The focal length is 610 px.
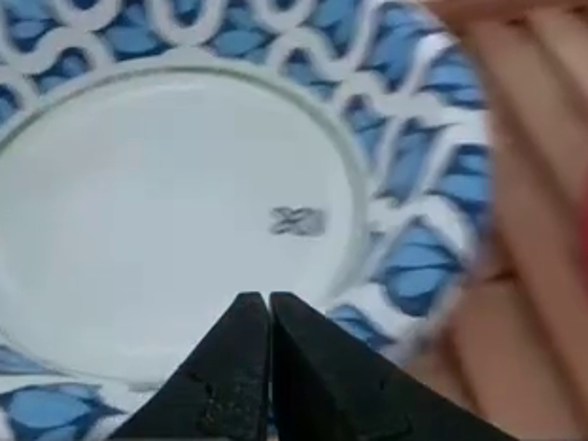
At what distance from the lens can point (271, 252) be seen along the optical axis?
18.9cm

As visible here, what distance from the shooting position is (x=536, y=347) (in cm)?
19.2

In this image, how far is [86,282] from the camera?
18.4 cm

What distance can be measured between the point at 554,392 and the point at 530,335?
0.017 m

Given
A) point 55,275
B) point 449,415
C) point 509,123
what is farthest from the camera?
point 509,123

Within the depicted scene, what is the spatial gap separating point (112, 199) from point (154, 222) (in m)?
0.018

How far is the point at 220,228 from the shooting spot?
19.5 cm

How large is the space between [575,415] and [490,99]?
0.119 m

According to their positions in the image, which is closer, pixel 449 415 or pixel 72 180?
pixel 449 415

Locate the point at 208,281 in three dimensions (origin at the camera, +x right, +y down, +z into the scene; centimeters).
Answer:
(-2.6, 1.8, 18.4)

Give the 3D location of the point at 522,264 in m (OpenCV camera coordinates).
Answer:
(0.072, 0.014, 0.207)

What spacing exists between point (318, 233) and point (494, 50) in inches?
4.80

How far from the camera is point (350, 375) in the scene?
0.075m

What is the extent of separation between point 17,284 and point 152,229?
0.045 meters

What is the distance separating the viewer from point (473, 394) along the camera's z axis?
184mm

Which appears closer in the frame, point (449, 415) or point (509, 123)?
point (449, 415)

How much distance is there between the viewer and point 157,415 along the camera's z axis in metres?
0.062

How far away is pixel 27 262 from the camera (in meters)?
0.185

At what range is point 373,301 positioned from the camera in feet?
0.461

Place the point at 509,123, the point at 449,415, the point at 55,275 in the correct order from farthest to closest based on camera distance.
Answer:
1. the point at 509,123
2. the point at 55,275
3. the point at 449,415

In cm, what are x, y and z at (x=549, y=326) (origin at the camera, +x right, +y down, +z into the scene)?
(7.5, 3.2, 19.5)

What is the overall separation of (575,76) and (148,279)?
180 millimetres
